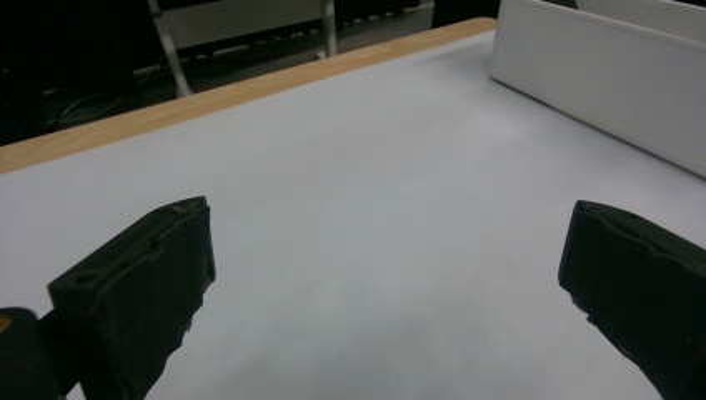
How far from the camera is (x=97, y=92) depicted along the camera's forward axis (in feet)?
5.084

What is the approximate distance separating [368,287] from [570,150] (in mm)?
236

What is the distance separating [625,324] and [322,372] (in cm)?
15.2

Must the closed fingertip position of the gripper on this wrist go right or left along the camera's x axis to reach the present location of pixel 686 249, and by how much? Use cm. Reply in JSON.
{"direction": "right", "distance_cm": 5.3}

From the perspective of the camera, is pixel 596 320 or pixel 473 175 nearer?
pixel 596 320

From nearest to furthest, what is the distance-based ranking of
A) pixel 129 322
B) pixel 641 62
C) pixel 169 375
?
pixel 129 322
pixel 169 375
pixel 641 62

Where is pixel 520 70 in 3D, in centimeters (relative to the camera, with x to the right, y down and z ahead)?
(18.2, -14.1, 39.1)

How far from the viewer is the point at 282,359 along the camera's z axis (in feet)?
0.645

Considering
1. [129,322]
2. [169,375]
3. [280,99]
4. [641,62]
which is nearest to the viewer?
[129,322]

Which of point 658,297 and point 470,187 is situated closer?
point 658,297

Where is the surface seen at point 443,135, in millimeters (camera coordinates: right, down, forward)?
(88, -63, 350)

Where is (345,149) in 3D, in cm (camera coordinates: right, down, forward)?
(-0.7, -4.8, 33.6)

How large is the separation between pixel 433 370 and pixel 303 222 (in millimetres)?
134

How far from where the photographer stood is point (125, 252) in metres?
0.066

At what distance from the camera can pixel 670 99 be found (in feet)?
0.949

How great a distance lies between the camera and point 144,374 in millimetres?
66

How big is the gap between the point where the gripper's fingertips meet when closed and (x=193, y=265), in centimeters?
5.6

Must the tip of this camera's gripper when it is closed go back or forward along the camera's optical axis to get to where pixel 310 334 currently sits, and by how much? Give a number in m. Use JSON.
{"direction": "forward", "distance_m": 0.093}

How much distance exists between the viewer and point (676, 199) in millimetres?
283

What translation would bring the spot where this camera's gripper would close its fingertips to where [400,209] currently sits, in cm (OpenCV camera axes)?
(2.7, -0.1, 16.5)

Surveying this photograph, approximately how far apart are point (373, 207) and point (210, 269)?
198 millimetres

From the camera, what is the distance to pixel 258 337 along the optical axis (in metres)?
0.206

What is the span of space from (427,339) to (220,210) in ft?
0.583

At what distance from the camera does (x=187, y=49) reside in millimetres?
1876

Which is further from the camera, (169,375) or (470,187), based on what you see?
(470,187)

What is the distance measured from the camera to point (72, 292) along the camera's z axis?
5.5cm
